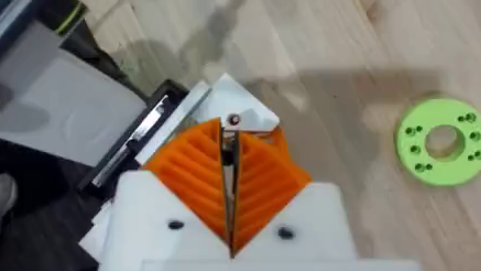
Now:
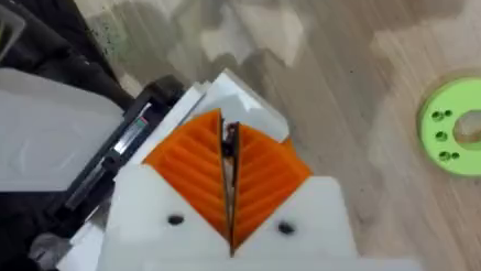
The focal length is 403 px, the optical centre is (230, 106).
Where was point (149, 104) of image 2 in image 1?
[166, 95]
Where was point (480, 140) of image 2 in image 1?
[449, 154]
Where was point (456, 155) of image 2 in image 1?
[429, 167]
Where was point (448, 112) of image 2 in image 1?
[419, 128]
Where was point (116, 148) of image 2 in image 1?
[138, 131]
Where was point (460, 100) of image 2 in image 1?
[428, 117]
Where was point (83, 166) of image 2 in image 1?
[111, 143]
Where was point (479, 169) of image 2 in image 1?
[450, 179]
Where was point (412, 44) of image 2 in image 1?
[384, 71]
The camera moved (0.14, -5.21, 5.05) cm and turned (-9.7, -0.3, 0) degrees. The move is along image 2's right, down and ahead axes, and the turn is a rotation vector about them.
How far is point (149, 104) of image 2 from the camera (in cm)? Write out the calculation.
Match in image 1: (166, 95)
Lens distortion: small
Without the rotation = (166, 95) rotated by (9.7, 0.3, 0) degrees = (167, 26)
Parallax in y = 26 - 104 = -78 px
Pixels from centre = 26 - 106 = -80 px
Depth = (focal length * move down - pixels from centre * move ahead) / parallax = (403 * (-5.21) - (-80) * 5.05) / (-78) = (-2099.63 - (-404)) / (-78) = -1695.63 / (-78) = 21.7 cm
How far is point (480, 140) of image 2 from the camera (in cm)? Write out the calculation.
Match in image 1: (449, 154)
Lens distortion: small
Without the rotation = (449, 154) rotated by (9.7, 0.3, 0) degrees = (450, 86)
Parallax in y = 86 - 140 = -54 px
Pixels from centre = 86 - 106 = -20 px
Depth = (focal length * move down - pixels from centre * move ahead) / parallax = (403 * (-5.21) - (-20) * 5.05) / (-54) = (-2099.63 - (-101)) / (-54) = -1998.63 / (-54) = 37.0 cm
